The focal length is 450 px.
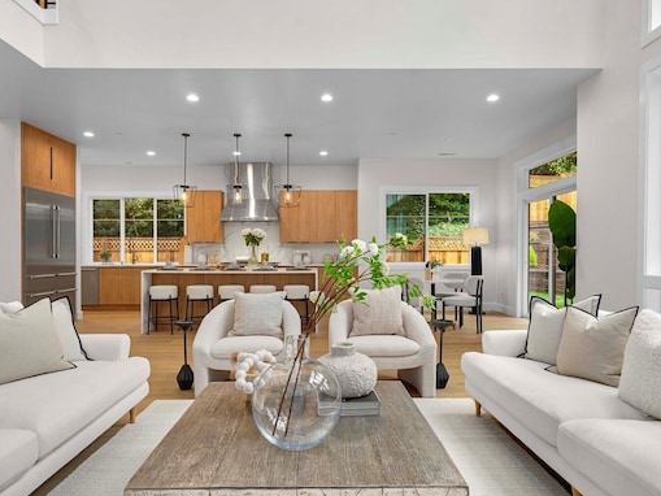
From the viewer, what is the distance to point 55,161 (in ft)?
21.5

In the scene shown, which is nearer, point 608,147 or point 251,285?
point 608,147

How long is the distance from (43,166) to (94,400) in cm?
536

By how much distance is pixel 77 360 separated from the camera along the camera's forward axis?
110 inches

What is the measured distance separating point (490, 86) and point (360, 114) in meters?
1.60

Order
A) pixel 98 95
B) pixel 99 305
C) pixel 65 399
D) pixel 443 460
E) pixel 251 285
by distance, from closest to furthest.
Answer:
pixel 443 460 < pixel 65 399 < pixel 98 95 < pixel 251 285 < pixel 99 305

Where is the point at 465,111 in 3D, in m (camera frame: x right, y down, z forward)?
(1.70, -1.73, 5.87)

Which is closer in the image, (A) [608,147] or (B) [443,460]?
(B) [443,460]

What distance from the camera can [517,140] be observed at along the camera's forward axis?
746cm

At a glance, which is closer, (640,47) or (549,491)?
(549,491)

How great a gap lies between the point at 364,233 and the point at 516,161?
286cm

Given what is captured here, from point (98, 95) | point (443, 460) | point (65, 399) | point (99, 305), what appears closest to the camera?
point (443, 460)

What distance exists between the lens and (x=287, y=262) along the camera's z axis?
9212 mm

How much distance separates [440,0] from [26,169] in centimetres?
554

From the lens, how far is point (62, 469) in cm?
226

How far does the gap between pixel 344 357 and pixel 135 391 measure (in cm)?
155

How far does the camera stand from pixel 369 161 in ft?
28.3

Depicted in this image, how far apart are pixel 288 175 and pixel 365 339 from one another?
19.9ft

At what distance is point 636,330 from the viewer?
224 cm

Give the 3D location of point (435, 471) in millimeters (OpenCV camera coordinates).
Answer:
(337, 724, 1462)

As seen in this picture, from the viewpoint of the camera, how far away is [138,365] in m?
2.84

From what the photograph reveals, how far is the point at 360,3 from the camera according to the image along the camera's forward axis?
176 inches

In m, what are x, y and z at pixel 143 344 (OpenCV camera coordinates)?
(-2.32, 1.20, 5.37)
